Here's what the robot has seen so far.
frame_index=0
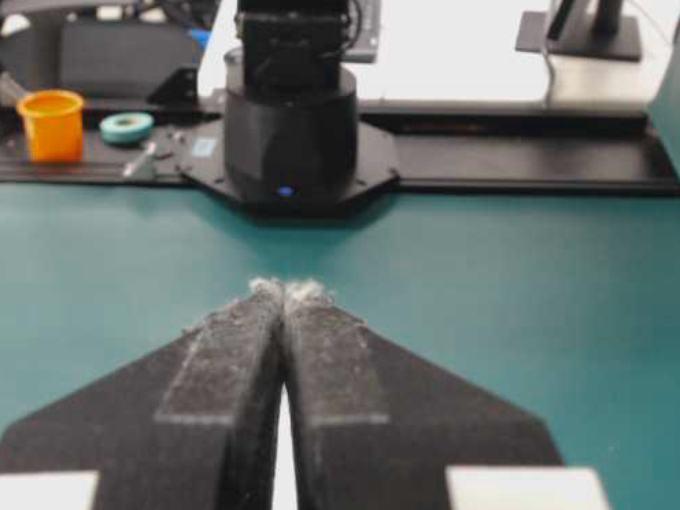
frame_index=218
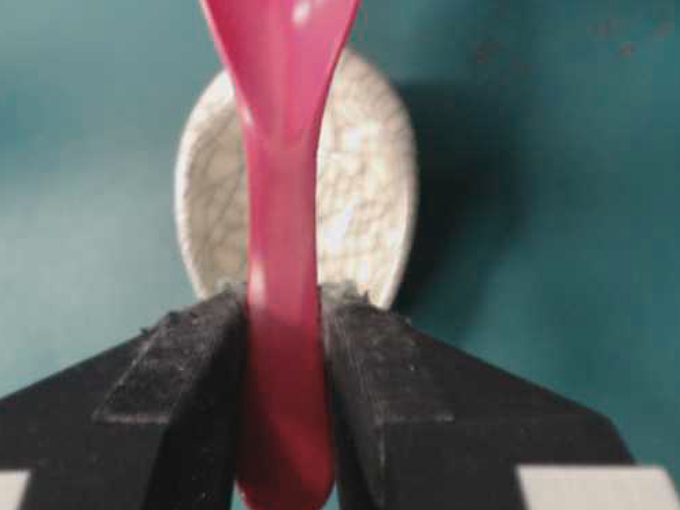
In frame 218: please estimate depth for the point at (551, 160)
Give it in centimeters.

23.9 centimetres

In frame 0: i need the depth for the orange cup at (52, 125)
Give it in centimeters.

86.0 centimetres

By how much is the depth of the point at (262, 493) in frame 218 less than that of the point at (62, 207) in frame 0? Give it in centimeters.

65.2 centimetres

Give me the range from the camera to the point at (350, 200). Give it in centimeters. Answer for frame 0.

78.4 centimetres

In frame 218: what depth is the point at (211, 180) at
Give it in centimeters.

23.4 centimetres

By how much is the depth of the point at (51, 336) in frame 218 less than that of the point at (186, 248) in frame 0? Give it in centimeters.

46.9 centimetres

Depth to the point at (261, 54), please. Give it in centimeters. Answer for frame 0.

70.7 centimetres

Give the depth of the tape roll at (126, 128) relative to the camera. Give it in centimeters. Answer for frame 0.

91.5 centimetres

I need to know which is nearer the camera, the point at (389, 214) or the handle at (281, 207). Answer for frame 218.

The handle at (281, 207)

